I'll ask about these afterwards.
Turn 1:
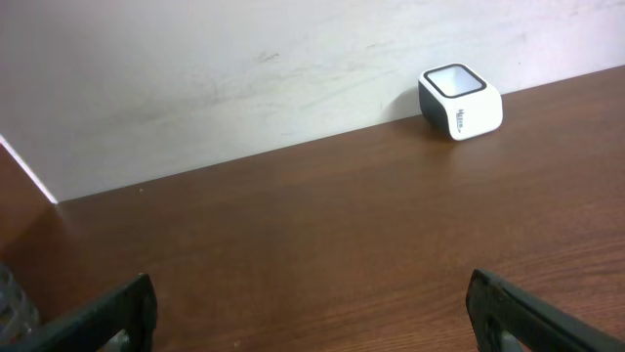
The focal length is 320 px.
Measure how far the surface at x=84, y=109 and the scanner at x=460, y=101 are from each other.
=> They're about 66.5 cm apart.
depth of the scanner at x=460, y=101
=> The scanner at x=460, y=101 sits about 47.8 cm away.
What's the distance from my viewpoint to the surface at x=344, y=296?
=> 30.2 cm, roughly.
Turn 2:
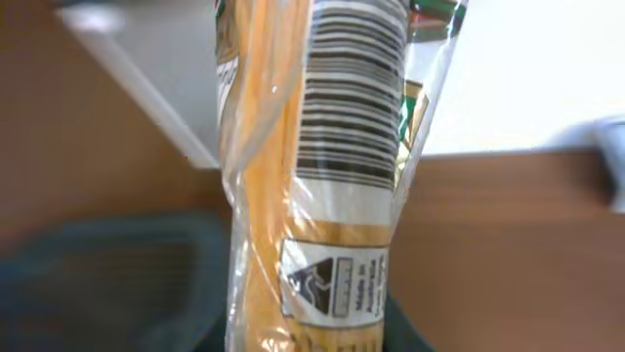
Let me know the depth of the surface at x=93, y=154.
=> I'd say 50.2 cm.
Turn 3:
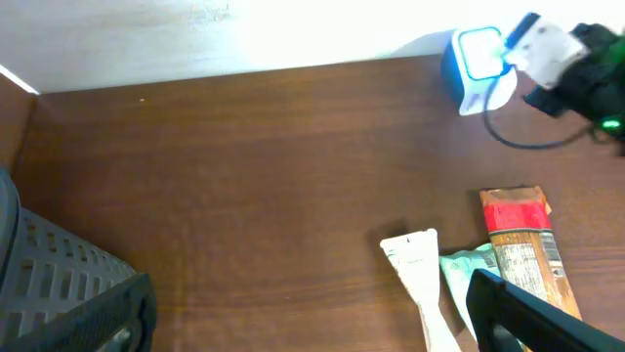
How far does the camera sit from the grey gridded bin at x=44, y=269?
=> Estimated at 26.1 cm.
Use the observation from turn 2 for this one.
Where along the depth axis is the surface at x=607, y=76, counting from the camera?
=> Roughly 43.0 cm.
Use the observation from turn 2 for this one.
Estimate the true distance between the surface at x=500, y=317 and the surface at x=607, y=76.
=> They're about 36.4 cm apart.
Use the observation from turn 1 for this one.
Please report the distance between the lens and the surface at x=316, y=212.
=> It's about 42.9 cm away.
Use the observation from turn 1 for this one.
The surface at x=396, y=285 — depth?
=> About 30.0 cm from the camera.
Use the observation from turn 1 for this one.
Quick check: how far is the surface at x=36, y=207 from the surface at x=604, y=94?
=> roughly 107.9 cm
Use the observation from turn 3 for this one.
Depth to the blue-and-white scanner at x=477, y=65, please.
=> Close to 50.6 cm.
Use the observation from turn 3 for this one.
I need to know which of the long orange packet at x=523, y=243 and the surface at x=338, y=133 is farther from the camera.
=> It would be the surface at x=338, y=133.
